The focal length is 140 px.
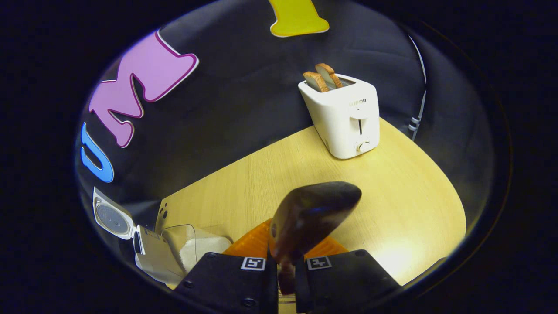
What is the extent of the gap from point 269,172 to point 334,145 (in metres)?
0.190

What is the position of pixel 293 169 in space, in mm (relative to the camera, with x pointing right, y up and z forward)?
(34, -25, 347)

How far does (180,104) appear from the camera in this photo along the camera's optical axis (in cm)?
24.3

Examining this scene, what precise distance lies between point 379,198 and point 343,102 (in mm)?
204

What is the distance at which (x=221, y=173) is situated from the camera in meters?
0.467

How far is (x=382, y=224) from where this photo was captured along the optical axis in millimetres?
169

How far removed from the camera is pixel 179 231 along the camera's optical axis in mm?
243

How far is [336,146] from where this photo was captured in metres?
0.264

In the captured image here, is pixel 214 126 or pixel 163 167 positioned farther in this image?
pixel 163 167

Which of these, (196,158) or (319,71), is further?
(196,158)

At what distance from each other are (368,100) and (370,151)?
0.148 metres

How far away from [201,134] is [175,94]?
15.2cm

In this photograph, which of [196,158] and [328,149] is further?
[196,158]

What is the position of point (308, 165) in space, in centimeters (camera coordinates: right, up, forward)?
(7.0, -1.4, 33.6)

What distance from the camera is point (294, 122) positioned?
40.9cm

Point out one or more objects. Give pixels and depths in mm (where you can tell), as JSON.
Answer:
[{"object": "rice cooker", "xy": [115, 218]}, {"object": "wooden table", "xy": [392, 196], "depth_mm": 192}, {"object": "white toaster", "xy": [346, 115], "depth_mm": 201}, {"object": "dark wooden spoon", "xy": [311, 211]}]

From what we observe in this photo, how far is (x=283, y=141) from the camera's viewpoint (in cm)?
44.1

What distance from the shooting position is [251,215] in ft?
1.002
